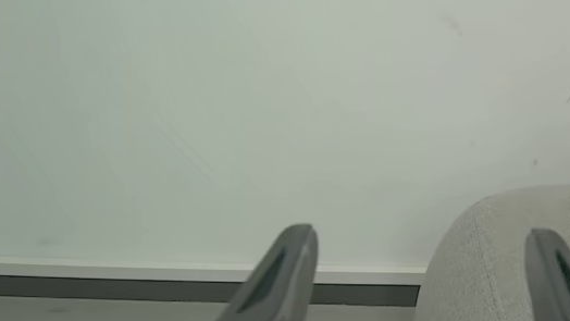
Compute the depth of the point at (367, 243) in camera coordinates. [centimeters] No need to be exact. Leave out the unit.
78

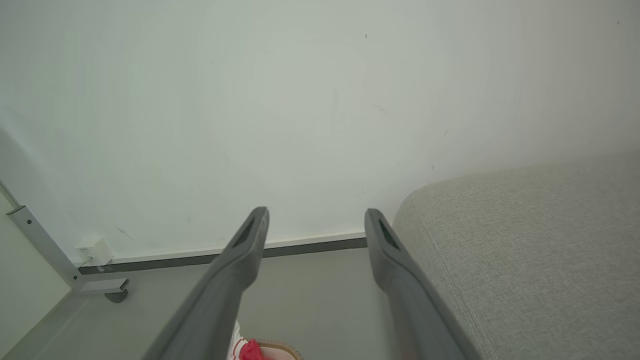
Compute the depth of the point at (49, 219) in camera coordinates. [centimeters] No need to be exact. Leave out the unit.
84

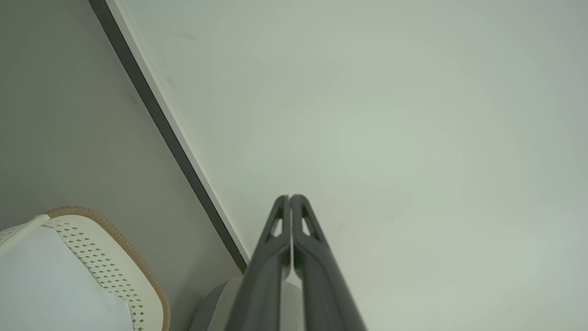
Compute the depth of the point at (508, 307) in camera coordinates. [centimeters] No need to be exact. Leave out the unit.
94

